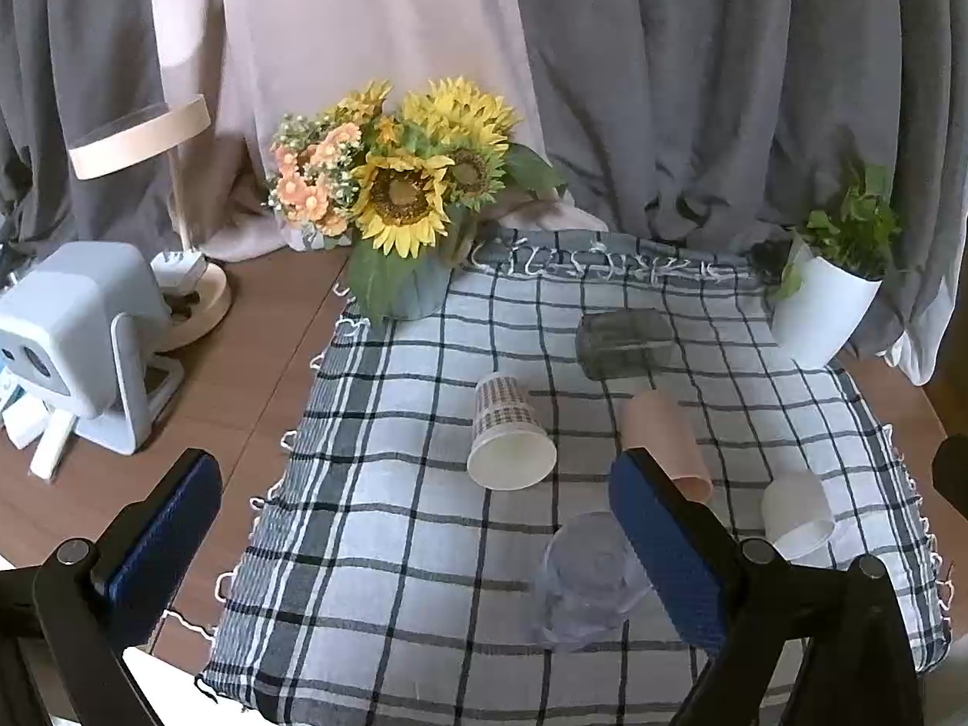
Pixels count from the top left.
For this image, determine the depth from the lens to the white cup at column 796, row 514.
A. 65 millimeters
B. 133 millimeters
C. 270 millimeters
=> C
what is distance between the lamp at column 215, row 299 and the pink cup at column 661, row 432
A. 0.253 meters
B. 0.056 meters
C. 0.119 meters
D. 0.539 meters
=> D
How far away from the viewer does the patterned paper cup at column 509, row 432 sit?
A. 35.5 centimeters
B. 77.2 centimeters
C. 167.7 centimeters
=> A
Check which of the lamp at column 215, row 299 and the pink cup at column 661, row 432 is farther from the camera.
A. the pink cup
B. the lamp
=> B
